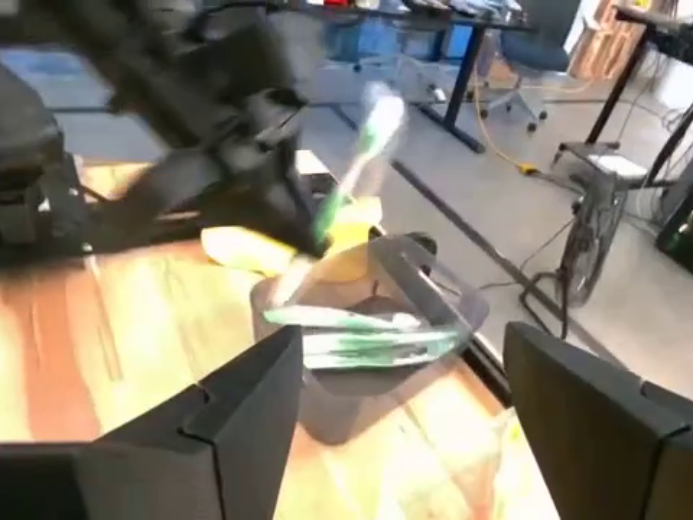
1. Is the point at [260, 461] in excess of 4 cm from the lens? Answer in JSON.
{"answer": true}
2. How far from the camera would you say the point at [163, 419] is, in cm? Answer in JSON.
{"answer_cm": 6.3}
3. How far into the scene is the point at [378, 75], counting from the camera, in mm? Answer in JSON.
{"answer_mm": 3584}
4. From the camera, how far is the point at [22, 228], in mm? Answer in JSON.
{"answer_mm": 460}
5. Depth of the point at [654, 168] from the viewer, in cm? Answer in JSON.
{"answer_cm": 267.2}
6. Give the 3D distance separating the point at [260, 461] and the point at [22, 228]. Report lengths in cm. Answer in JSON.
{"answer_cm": 49.0}
